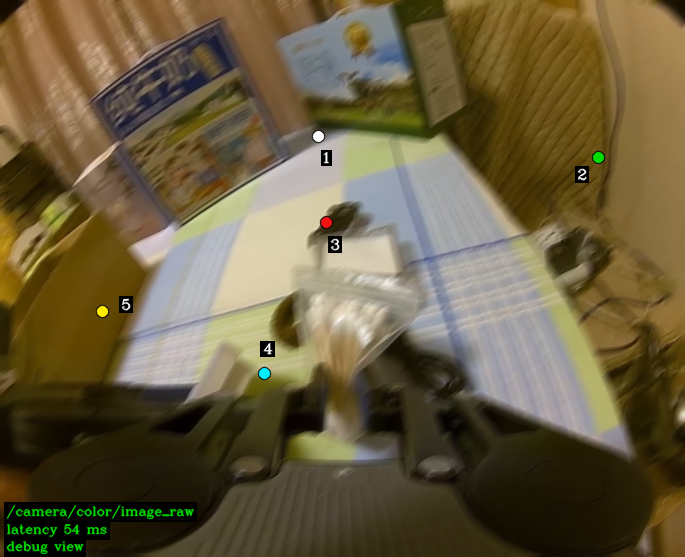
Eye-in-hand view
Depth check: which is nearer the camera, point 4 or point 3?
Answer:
Point 4.
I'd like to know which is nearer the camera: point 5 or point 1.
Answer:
Point 5.
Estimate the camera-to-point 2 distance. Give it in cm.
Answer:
50.7 cm.
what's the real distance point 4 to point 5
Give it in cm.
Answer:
26.3 cm.
